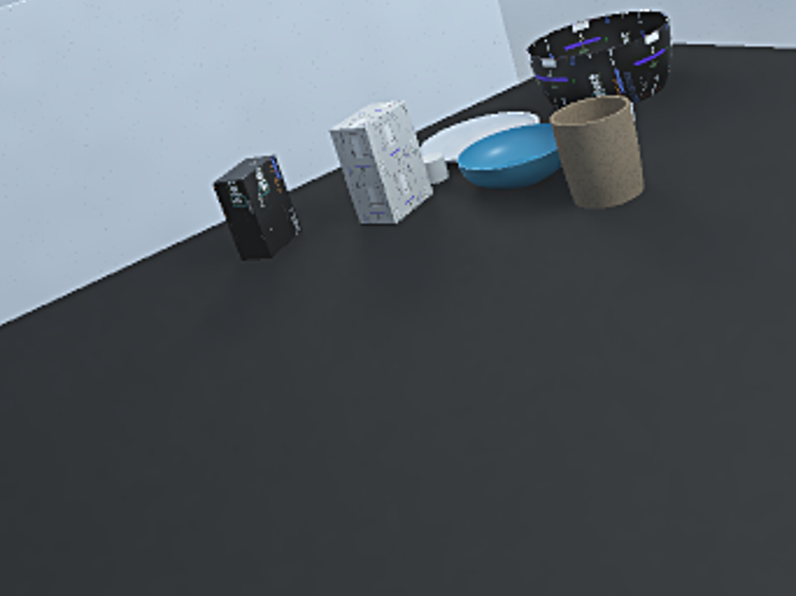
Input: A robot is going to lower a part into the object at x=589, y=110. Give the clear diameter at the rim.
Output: 6 centimetres.
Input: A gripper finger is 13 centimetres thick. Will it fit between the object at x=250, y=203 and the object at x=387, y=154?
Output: No.
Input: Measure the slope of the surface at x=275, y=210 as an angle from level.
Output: 90°.
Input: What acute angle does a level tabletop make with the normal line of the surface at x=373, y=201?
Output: 0°.
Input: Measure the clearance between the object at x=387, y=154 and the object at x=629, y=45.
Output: 20 centimetres.
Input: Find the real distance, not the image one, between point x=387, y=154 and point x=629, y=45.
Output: 30 centimetres.
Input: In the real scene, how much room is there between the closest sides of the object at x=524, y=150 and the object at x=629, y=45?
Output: 9 centimetres.
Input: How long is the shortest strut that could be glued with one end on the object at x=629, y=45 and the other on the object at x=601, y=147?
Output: 16 centimetres.
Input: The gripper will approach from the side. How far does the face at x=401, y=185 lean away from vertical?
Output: 0°.
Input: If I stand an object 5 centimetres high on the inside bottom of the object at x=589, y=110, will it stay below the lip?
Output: Yes.
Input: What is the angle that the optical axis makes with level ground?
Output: 25°.
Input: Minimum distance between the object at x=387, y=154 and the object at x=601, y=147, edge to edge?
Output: 14 centimetres.
